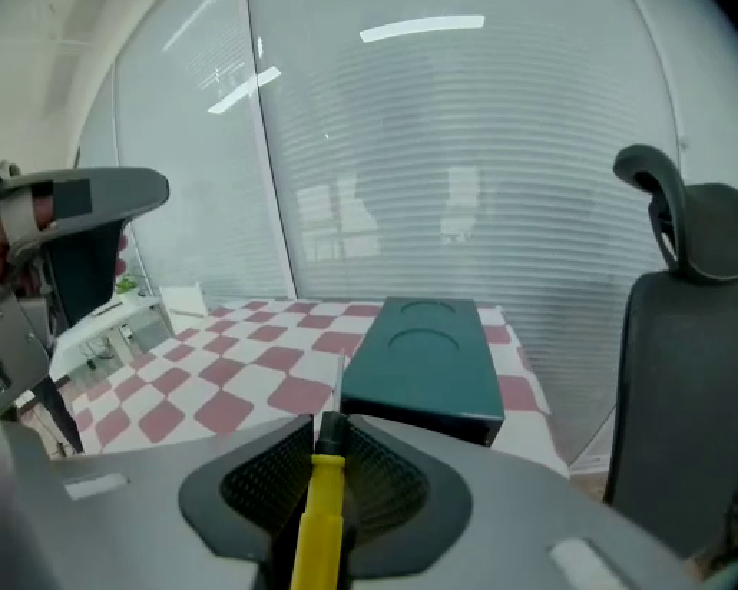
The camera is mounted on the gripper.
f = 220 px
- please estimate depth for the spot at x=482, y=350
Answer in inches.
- From the viewpoint of this photo, the spot at x=482, y=350 is 8.5 in away.
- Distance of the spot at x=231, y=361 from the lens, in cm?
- The camera sees the spot at x=231, y=361 at a depth of 32.5 cm.
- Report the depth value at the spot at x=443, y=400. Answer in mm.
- The distance between the lens and the spot at x=443, y=400 is 162 mm.
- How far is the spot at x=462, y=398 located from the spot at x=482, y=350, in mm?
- The estimated distance from the spot at x=482, y=350 to the spot at x=462, y=398 is 75 mm.
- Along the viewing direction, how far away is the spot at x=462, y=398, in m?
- The z-distance from the camera to the spot at x=462, y=398 is 0.161 m.
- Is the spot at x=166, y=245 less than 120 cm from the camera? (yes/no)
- yes
